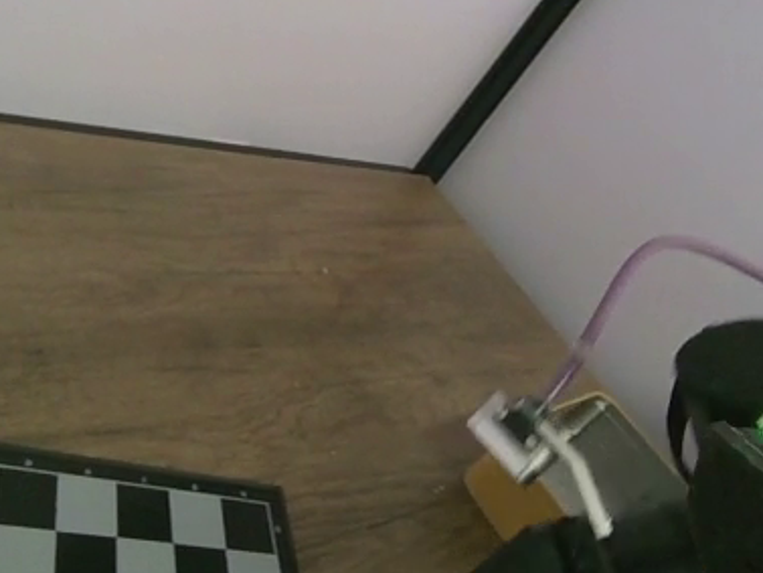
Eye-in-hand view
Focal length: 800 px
**Under 85 cm from my fingertips to the board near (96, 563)?**
yes

